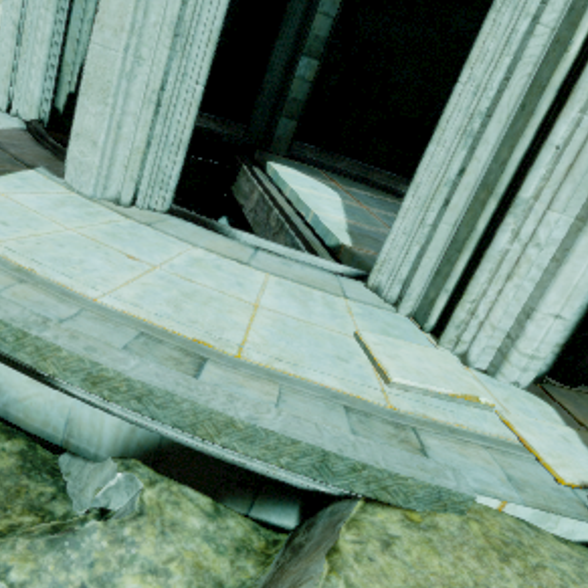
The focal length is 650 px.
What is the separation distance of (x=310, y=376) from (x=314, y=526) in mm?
1039

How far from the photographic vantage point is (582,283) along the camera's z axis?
5264 mm

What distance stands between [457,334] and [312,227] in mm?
4432

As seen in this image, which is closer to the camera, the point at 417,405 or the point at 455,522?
the point at 455,522

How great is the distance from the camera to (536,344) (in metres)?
5.39

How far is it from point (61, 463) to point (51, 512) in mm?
571

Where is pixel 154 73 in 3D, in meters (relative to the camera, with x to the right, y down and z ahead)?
(-1.32, -2.00, 6.13)

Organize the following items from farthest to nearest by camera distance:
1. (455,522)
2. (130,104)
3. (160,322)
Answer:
(130,104) > (160,322) > (455,522)

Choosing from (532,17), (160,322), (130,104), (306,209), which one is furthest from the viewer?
(306,209)

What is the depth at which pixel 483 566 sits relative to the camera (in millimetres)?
3085

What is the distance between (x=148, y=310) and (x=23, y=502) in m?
1.53

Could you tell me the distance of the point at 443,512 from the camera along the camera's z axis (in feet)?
11.1

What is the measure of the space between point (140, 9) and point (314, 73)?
8653mm

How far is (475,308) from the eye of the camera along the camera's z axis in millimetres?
5579

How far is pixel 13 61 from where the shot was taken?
8.71 meters

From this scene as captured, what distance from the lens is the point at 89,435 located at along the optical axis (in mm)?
3627

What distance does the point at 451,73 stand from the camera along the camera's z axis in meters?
17.3

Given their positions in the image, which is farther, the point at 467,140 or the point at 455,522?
the point at 467,140

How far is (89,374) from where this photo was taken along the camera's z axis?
10.6ft

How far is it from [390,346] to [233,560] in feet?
7.55

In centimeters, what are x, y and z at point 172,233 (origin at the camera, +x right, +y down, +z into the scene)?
(-118, -56, 620)

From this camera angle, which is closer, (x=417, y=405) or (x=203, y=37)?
(x=417, y=405)

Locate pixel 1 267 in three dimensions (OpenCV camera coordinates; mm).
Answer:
(-1949, -184, 4074)
